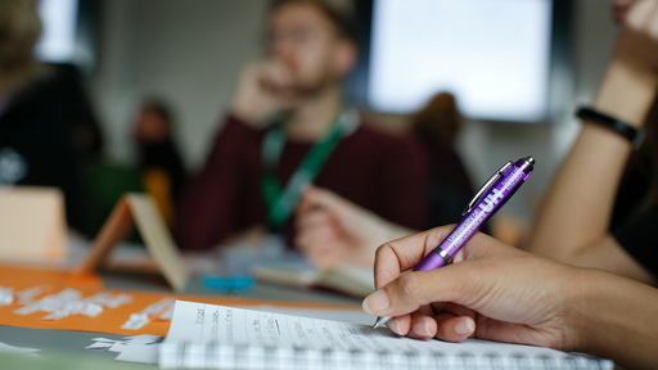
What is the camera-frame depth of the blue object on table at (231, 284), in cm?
75.5
